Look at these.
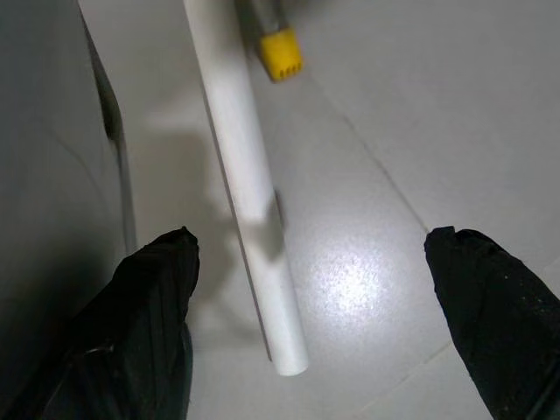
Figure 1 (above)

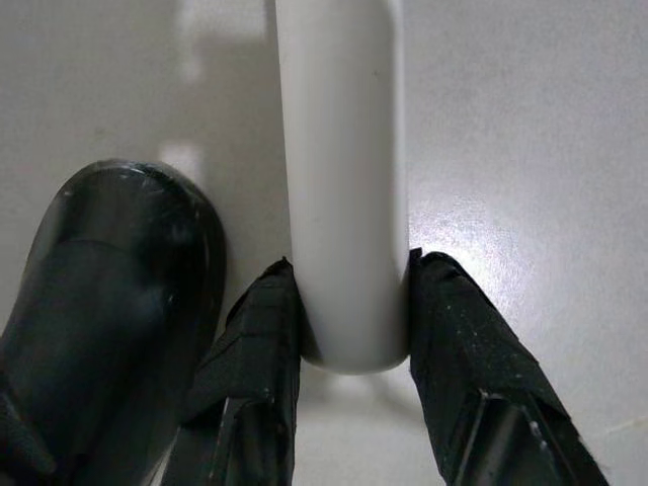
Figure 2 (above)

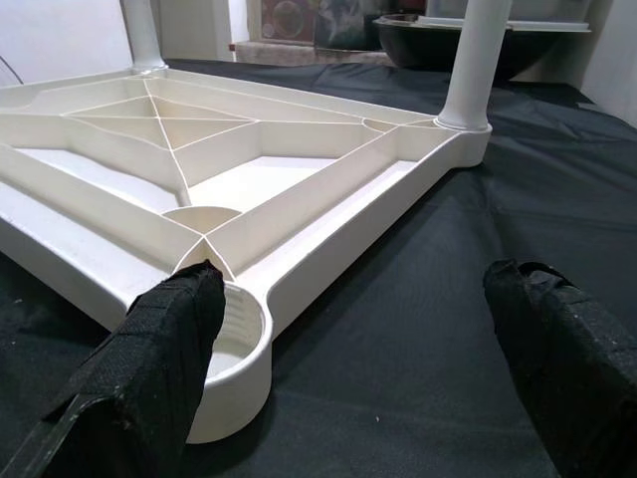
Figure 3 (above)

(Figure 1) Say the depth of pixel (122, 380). I'd estimate 6.2 centimeters.
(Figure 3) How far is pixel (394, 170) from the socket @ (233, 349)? Close to 25.5 centimeters.
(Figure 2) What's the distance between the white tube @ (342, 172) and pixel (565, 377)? My estimate is 12.0 centimeters.
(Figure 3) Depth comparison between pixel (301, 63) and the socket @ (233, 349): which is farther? pixel (301, 63)
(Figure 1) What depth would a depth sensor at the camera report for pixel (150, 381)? Roughly 7.1 centimeters.
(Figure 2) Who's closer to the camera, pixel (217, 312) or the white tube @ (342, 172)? The white tube @ (342, 172) is the nearer one.
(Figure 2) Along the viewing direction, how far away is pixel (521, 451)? Estimated at 5.7 centimeters.
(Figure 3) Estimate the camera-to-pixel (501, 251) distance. About 26.8 centimeters.
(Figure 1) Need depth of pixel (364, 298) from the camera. That's 39.3 centimeters.
